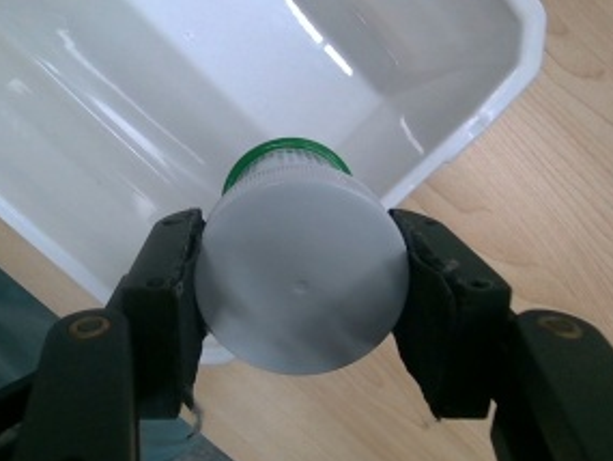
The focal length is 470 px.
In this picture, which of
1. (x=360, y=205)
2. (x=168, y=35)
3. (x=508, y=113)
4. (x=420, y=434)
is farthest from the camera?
(x=420, y=434)

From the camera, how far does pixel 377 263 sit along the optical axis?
78 millimetres

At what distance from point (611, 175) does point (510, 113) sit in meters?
0.075

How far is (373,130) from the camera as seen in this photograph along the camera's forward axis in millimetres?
268

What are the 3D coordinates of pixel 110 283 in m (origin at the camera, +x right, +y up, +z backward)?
(-0.079, -0.021, -0.181)

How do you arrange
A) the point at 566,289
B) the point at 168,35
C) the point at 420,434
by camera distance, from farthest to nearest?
1. the point at 420,434
2. the point at 566,289
3. the point at 168,35

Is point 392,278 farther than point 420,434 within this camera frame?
No

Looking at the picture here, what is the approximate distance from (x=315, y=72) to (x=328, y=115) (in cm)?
2.6

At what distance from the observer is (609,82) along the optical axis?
0.285m

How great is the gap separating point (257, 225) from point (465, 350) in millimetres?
36

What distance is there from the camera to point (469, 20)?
190 mm

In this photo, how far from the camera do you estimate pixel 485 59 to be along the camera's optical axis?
182mm

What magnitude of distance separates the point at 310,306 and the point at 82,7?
0.258 metres

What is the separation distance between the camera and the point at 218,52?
265 mm

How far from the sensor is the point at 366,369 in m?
0.334

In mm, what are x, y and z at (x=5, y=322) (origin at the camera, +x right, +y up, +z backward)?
(-281, -86, -410)

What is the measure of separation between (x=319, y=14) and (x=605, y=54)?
0.536ft

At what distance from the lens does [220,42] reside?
263 millimetres

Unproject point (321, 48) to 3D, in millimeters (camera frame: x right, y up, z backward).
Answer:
(8, 104, -268)

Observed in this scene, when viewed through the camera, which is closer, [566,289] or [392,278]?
[392,278]

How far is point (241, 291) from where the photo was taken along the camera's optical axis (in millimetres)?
78

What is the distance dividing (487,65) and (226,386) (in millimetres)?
264

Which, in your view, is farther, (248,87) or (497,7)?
(248,87)
